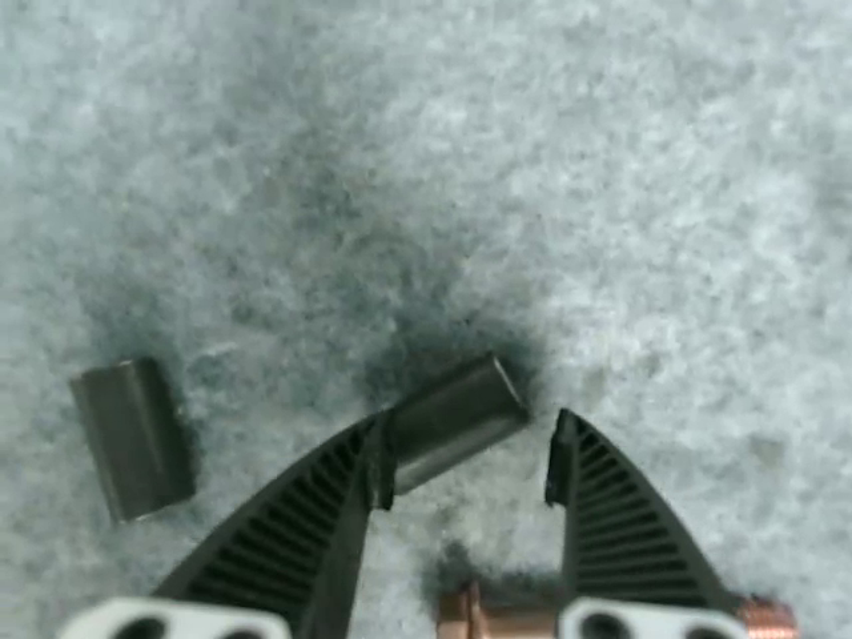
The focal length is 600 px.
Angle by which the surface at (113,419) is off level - 9 deg
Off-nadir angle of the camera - 7 deg
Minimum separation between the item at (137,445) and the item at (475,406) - 1.8 inches
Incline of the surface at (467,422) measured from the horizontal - 2 deg
